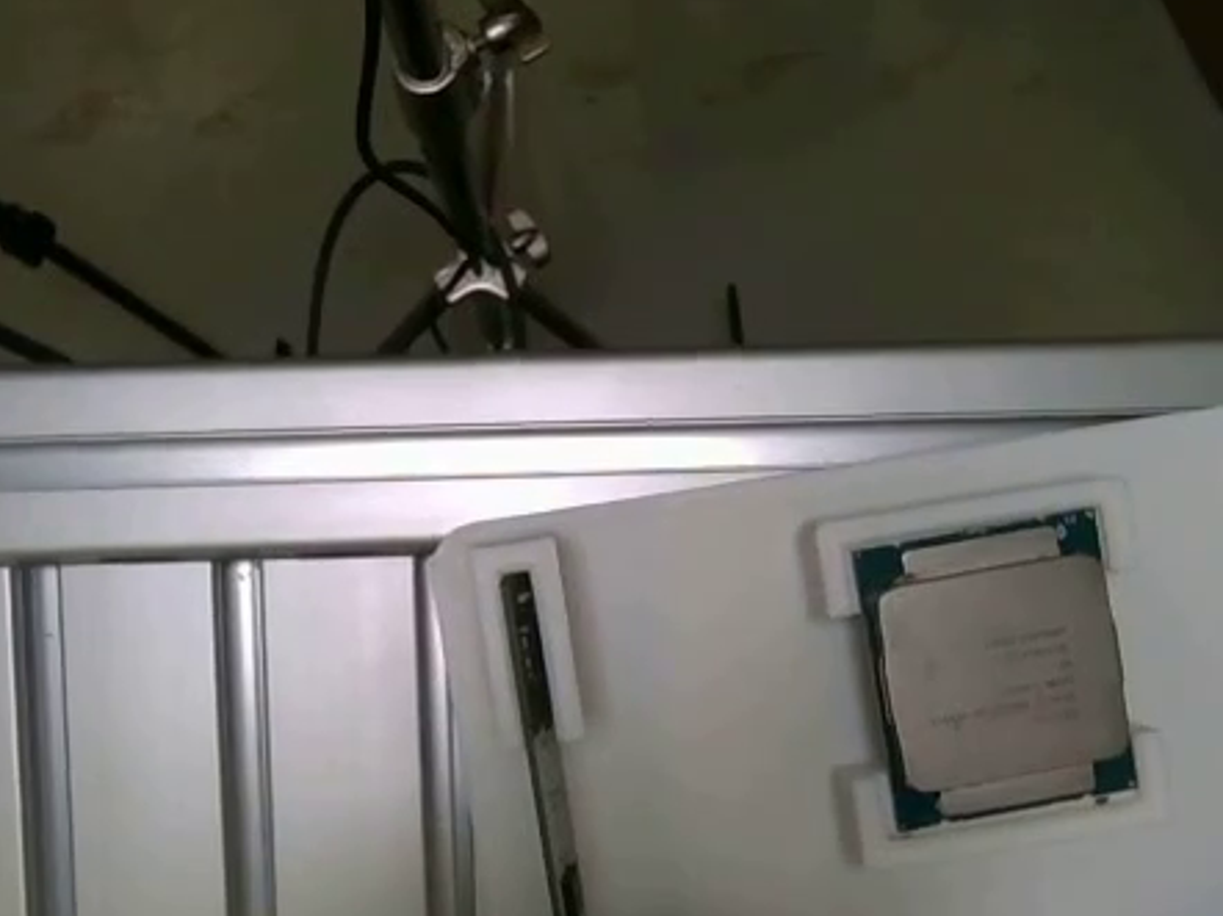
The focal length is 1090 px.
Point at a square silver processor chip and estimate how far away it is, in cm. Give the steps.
Position in the image: (1003, 673)
Opposite edges: (890, 699), (1118, 667)
Apparent size = √((1118 − 890)² + (699 − 667)²) = 230 px
True size ≈ 4.1 cm
Depth = focal length × true size ÷ apparent size = 1090 × 4.1 ÷ 230 = 19.4 cm
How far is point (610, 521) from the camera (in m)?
0.207
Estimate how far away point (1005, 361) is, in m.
0.214
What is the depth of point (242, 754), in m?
0.213
